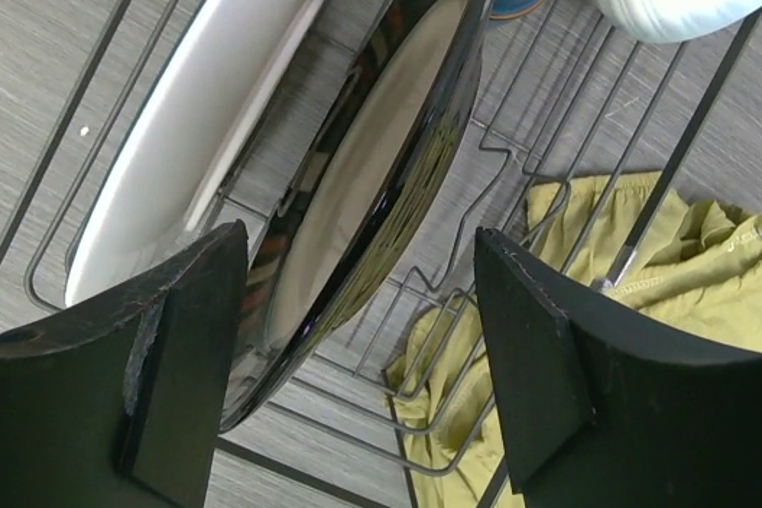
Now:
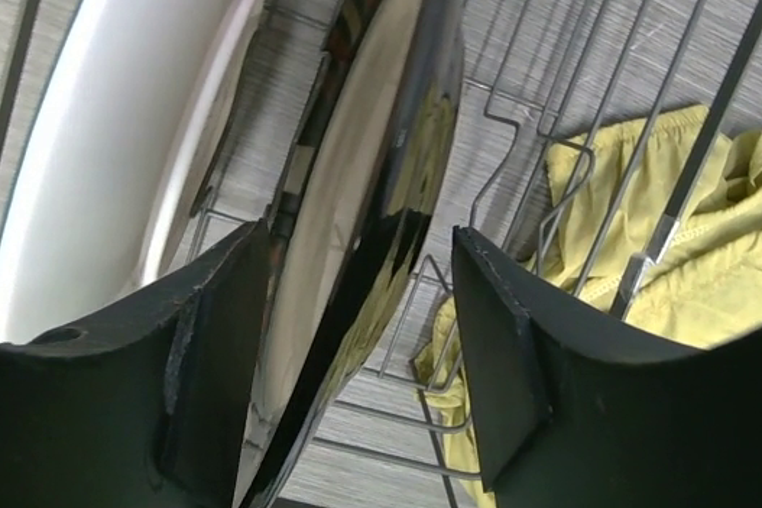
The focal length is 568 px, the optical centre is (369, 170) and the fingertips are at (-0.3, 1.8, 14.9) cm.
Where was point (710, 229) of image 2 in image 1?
[664, 281]
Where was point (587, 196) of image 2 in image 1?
[560, 233]
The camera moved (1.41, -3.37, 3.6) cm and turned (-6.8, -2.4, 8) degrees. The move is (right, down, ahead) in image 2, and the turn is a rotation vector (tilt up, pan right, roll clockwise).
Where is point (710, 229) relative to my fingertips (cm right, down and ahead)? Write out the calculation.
Match in image 1: (664, 281)
Lens distortion: small
With the camera's turn undone = (664, 281) rotated by (6.8, 2.4, -8) degrees = (699, 170)
Shift in y = 170 − 229 = -59 px
Pixels from centre = 170 − 170 = 0 px
Depth = (focal length × move down − pixels from centre × move ahead) / shift = (568 × (-3.37) − 0 × 3.6) / (-59) = (-1914.16 − 0) / (-59) = -1914.16 / (-59) = 32.4 cm
Right of the camera ≈ 19.7 cm
Down from the camera ≈ 3.4 cm
From the fingertips = (right, down, depth) − fingertips = (19.7, 3.4, 32.4) − (-0.3, 1.8, 14.9) = (20.0, 1.6, 17.5) cm
Between the fingers? no
